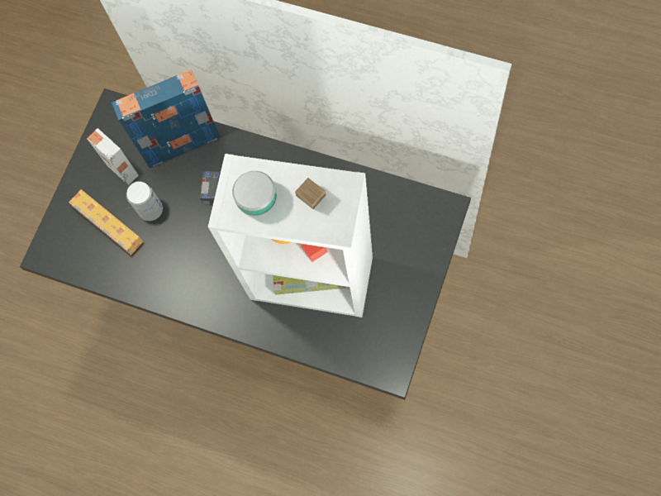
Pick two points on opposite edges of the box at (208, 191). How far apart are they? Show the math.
Physical size ≈ 8.3 cm
Edges: (207, 203), (211, 172)
Size in pixels = √((211 - 207)² + (203 - 172)²) = 31 px
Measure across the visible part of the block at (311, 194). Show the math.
Physical size ≈ 5.1 cm
Edges: (300, 185), (320, 201)
Size in pixels = √((320 - 300)² + (201 - 185)²) = 26 px
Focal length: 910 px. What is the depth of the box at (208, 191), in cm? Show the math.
Depth = focal length · physical size / size in pixels = 910 · 8.3 / 31 = 243.6 cm
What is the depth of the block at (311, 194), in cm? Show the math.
Depth = focal length · physical size / size in pixels = 910 · 5.1 / 26 = 178.5 cm
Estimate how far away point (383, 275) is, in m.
2.312
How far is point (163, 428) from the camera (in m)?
3.174
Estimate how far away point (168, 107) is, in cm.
222.2
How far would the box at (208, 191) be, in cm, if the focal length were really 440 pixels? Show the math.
Depth = focal length · physical size / size in pixels = 440 · 8.3 / 31 = 117.8 cm
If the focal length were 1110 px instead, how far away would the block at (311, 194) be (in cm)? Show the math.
Depth = focal length · physical size / size in pixels = 1110 · 5.1 / 26 = 217.7 cm
